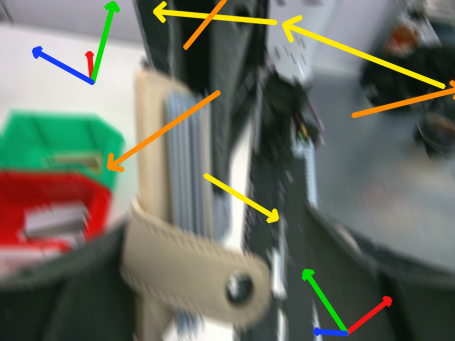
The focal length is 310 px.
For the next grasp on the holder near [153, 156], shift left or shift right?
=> left
